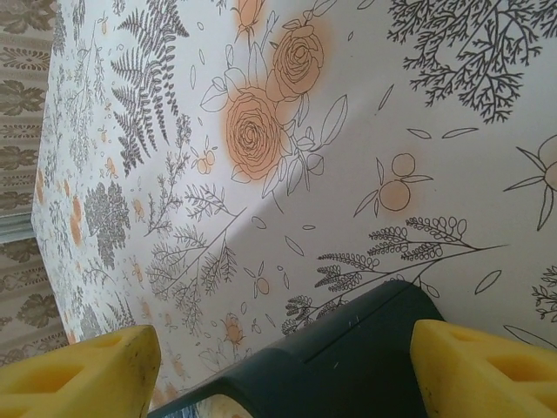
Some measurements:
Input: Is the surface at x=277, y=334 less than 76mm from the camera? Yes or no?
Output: no
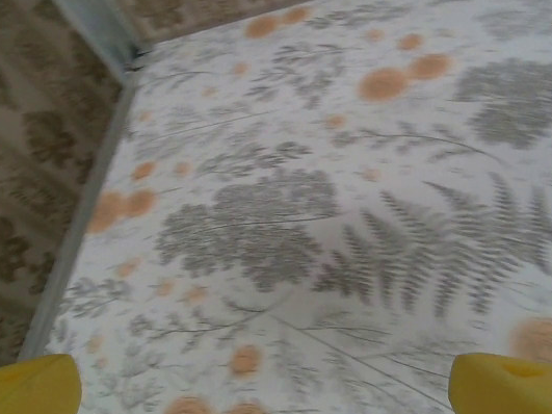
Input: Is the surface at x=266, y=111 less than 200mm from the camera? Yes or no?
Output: no
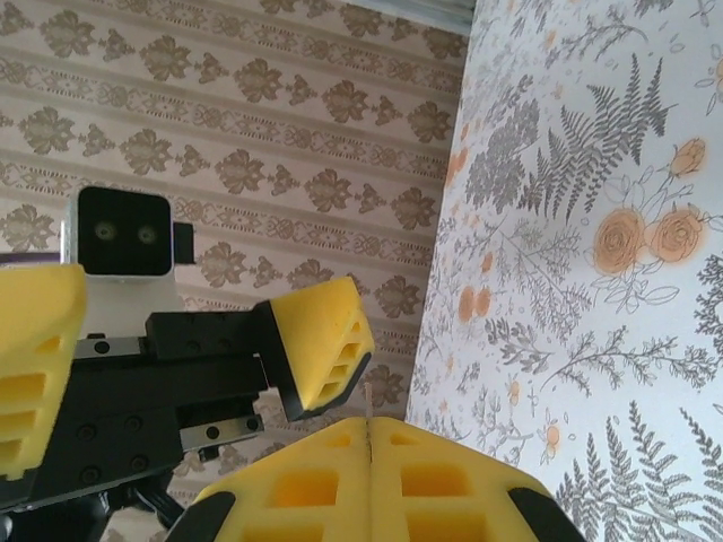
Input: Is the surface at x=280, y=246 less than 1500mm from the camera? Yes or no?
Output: yes
